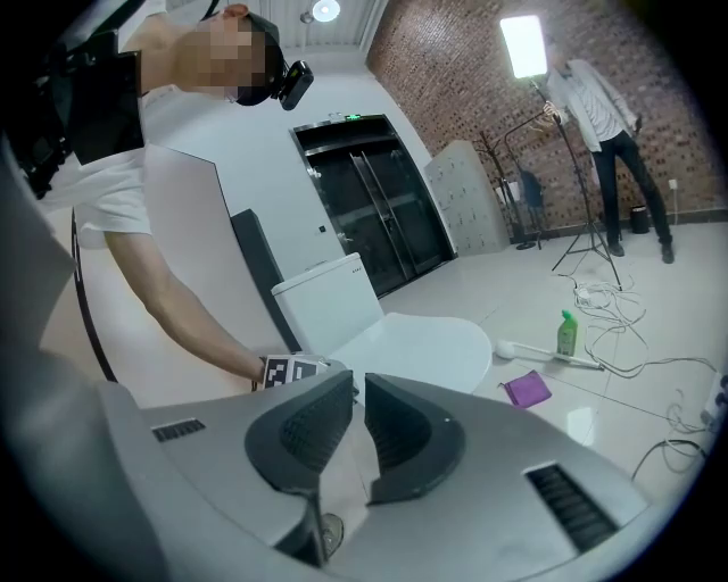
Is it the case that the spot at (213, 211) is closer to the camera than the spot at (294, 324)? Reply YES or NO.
NO
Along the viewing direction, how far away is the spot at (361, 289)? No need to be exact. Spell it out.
two feet
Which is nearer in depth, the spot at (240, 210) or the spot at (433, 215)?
the spot at (240, 210)
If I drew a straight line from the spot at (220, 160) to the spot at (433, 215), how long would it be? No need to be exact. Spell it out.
thirteen feet
